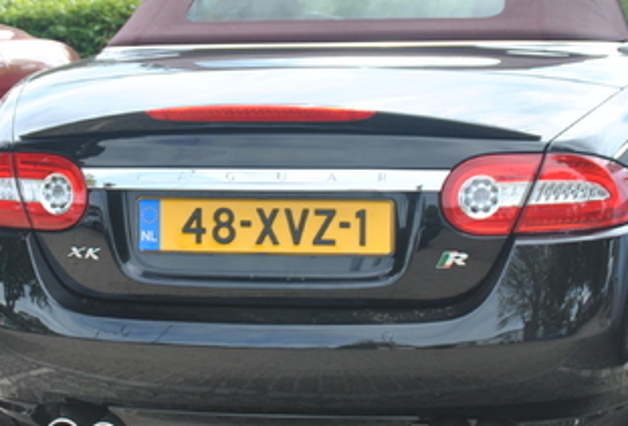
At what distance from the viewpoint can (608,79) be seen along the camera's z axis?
110 inches

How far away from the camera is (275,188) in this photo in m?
2.44

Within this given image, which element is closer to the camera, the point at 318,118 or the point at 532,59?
the point at 318,118

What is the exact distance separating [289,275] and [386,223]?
0.22m

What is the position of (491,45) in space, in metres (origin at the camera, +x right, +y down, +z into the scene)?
(0.47, -0.44, 3.22)

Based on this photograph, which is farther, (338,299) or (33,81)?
(33,81)

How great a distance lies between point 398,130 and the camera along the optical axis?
2.42 metres

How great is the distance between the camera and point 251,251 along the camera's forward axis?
2464 mm

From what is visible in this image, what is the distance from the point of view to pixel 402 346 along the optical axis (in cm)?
240

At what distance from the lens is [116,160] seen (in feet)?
8.35

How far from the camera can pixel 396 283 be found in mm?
2415

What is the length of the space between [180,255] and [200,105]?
317 mm

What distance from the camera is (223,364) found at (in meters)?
2.46

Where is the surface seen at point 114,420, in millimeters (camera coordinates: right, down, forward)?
(-434, 451, 2640)

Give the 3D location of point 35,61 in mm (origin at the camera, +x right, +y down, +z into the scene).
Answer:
(-1413, -768, 6121)

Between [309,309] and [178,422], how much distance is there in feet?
1.27

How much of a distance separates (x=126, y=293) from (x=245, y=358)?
30cm

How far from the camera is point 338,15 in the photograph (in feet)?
11.9

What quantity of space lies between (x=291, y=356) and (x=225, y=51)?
1136 millimetres

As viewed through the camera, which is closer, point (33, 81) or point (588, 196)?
point (588, 196)

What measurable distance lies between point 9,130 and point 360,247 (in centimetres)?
87
